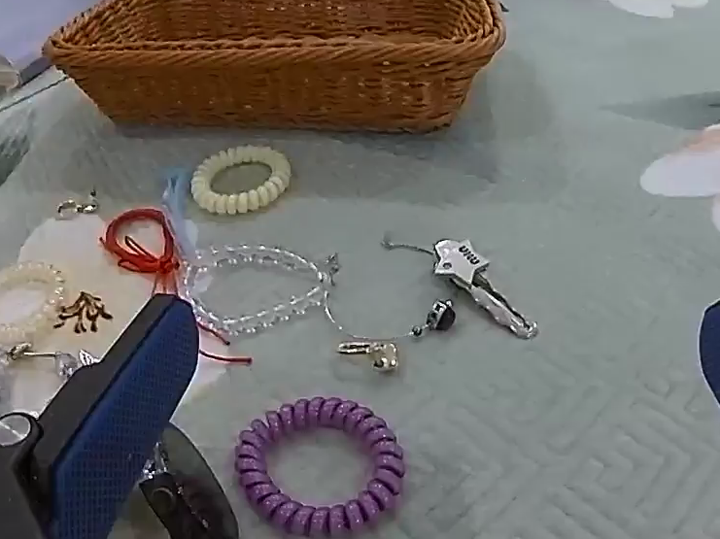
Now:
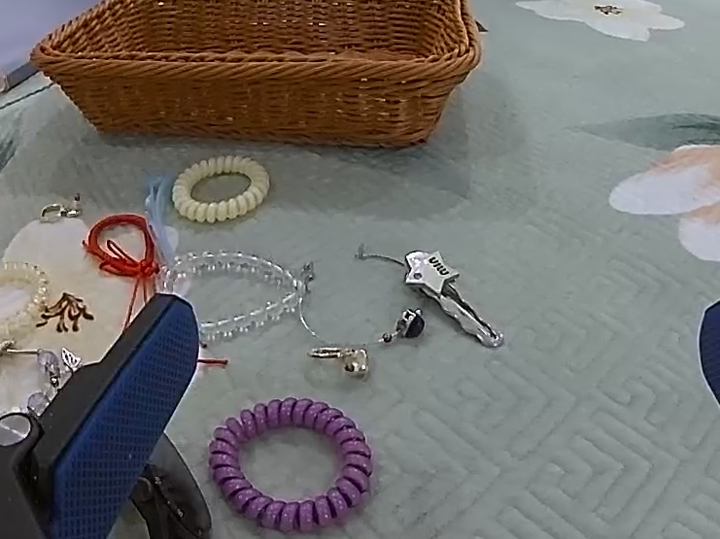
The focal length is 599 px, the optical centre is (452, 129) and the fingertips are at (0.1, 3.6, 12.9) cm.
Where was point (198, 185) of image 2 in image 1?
[218, 177]
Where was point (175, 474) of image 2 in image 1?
[198, 480]
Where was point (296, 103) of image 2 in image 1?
[317, 88]
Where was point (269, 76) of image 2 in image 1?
[288, 62]
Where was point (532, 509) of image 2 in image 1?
[572, 506]
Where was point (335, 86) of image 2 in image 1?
[357, 71]
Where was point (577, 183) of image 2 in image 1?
[607, 164]
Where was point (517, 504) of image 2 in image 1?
[556, 502]
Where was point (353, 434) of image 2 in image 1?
[384, 433]
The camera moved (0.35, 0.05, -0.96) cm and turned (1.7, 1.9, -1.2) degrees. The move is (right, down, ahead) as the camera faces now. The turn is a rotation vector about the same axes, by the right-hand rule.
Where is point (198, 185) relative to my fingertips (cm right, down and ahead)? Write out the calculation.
Same point in image 1: (218, 177)
Lens distortion: too large to triangulate
Depth ≈ 31.2 cm
Right of the camera ≈ -14.2 cm
Down from the camera ≈ 3.1 cm
Offset = (right, down, depth) - fingertips = (-14.2, 3.1, 31.2) - (0.1, 3.6, 12.9) = (-14.3, -0.5, 18.3) cm
Would the fingertips close on that exact spot? no
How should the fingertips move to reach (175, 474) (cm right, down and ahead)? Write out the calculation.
Same point in image 1: (198, 480)
Lens distortion: too large to triangulate
Depth ≈ 15.2 cm
Right of the camera ≈ -8.8 cm
Down from the camera ≈ 10.9 cm
Offset = (right, down, depth) - fingertips = (-8.8, 10.9, 15.2) - (0.1, 3.6, 12.9) = (-8.9, 7.3, 2.3) cm
Would the fingertips close on that exact spot? no
